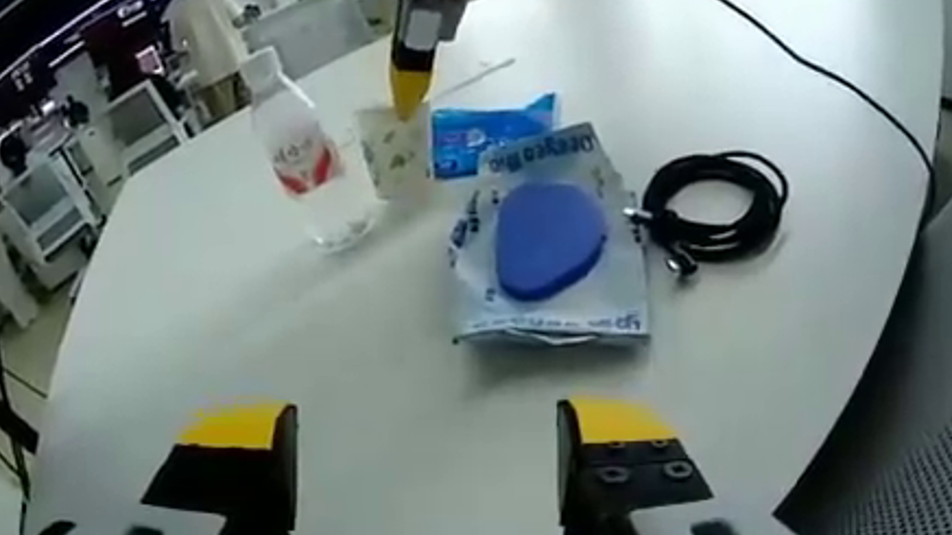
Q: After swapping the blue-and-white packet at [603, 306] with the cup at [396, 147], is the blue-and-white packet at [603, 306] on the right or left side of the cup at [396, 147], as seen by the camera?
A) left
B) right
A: A)
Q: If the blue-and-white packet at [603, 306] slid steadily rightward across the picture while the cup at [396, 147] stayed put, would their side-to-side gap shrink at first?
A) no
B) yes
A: A)
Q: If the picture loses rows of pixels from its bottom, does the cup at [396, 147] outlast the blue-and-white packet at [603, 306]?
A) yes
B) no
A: A)
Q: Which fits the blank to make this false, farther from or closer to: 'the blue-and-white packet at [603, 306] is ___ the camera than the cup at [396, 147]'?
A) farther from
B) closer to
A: A)
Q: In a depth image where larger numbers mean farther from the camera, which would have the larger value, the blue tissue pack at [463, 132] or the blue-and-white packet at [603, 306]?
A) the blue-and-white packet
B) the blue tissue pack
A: B)
